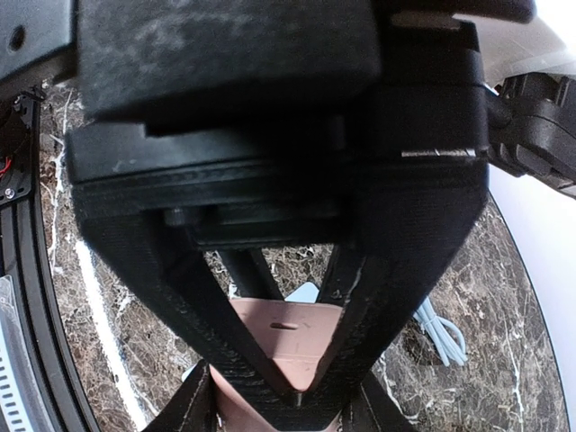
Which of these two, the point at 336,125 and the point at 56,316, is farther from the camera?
the point at 56,316

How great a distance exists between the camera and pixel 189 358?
297mm

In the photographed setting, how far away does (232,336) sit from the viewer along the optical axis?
2.34 inches

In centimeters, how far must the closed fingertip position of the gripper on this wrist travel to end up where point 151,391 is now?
26.3

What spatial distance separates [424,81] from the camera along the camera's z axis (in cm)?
3.3

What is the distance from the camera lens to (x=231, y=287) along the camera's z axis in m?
0.338

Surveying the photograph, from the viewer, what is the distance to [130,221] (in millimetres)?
42

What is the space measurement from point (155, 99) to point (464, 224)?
0.141ft

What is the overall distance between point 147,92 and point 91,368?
0.353 metres

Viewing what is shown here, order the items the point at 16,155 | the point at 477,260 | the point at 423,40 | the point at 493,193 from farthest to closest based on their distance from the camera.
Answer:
the point at 493,193
the point at 477,260
the point at 16,155
the point at 423,40

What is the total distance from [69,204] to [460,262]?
22.02 inches

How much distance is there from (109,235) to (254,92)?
32mm

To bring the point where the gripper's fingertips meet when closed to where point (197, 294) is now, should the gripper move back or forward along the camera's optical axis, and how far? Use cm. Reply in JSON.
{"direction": "back", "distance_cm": 3.9}

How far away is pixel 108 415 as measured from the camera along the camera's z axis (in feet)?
0.820

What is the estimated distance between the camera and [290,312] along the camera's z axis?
0.088 m

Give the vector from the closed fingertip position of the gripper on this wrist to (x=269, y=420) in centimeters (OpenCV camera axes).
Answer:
(-0.3, 0.3, -2.2)

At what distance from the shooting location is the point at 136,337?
29.2 cm

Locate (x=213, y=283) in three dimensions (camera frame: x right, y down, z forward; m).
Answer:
(-0.013, 0.013, 0.060)

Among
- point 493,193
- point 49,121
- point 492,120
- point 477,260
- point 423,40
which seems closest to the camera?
point 423,40

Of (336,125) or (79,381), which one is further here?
(79,381)

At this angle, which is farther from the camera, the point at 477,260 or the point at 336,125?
the point at 477,260

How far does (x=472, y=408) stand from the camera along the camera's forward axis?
33.5cm

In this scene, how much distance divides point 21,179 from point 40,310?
0.177 metres

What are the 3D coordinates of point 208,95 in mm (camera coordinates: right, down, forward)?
(-7, -13, 30)

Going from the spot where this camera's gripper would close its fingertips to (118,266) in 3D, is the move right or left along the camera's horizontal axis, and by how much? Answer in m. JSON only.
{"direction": "left", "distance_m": 0.028}

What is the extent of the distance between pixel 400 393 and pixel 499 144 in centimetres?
37.1

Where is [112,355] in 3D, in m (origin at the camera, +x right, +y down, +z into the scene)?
(-0.180, 0.151, 0.277)
